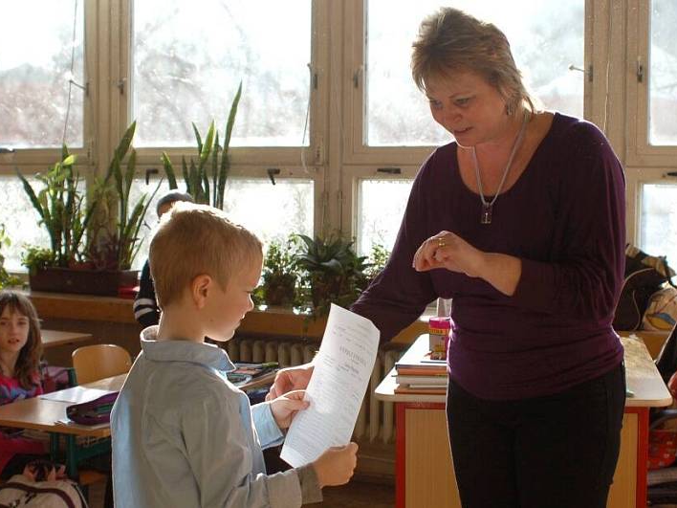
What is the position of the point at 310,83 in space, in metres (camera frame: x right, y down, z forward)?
(-0.15, -0.90, 5.05)

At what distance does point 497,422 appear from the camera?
177 centimetres

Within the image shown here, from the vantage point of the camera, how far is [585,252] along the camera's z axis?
1.67m

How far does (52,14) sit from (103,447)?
3102 millimetres

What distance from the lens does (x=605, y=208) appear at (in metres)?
1.67

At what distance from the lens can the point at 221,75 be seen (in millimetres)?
5270

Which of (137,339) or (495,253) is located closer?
(495,253)

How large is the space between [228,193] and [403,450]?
8.75ft

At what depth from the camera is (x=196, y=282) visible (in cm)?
149

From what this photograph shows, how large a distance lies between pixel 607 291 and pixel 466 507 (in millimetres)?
520

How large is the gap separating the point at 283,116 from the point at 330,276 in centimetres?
103

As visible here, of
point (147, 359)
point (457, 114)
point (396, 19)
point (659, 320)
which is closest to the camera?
point (147, 359)

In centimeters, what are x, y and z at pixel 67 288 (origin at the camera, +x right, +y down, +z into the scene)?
(-154, 20, 540)

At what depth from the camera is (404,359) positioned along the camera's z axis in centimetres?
305

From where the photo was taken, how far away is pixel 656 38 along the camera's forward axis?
4336 millimetres

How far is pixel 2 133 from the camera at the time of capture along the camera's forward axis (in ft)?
19.5

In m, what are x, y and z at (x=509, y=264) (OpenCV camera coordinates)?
(0.29, 0.02, 1.60)

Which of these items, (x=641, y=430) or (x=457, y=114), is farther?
(x=641, y=430)

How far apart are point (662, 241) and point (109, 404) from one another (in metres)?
2.61

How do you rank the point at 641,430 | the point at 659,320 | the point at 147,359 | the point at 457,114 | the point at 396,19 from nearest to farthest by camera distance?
the point at 147,359 → the point at 457,114 → the point at 641,430 → the point at 659,320 → the point at 396,19

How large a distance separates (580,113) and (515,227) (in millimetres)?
2919

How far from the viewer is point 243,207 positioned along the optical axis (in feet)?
17.2

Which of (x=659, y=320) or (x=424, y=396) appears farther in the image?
(x=659, y=320)
